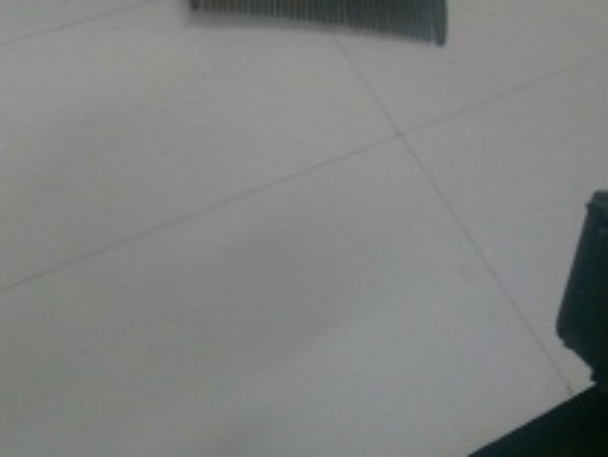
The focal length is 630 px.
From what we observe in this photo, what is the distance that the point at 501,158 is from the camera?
25.4 cm

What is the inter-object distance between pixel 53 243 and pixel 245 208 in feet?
0.22

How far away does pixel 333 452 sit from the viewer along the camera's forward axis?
19.1 centimetres

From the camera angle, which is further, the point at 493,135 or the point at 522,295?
the point at 493,135

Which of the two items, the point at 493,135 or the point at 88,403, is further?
the point at 493,135

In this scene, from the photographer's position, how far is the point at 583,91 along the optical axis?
0.28 metres

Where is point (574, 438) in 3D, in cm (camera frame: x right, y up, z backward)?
(8.5, -6.7, -21.2)

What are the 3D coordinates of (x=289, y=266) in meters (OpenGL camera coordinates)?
(-0.006, -0.013, -0.215)

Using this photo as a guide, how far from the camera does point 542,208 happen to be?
248 millimetres

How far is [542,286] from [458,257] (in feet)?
0.10

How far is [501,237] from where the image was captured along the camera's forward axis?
0.24 metres

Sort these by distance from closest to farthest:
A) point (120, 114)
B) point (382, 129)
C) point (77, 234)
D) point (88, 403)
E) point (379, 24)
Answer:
1. point (88, 403)
2. point (77, 234)
3. point (120, 114)
4. point (382, 129)
5. point (379, 24)

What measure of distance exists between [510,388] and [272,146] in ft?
0.38

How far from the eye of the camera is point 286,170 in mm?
231

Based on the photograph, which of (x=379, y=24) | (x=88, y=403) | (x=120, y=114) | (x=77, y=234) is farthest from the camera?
(x=379, y=24)

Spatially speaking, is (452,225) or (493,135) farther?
(493,135)

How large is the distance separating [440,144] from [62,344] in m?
0.16

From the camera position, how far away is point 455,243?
0.23 metres

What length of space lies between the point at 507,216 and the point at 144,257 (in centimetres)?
13.2

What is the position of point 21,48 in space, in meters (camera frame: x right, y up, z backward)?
(-0.106, 0.068, -0.228)

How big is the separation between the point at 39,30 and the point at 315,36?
10.8 centimetres

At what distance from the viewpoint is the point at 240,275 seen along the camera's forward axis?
209 mm

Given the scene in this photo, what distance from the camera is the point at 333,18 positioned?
0.27m
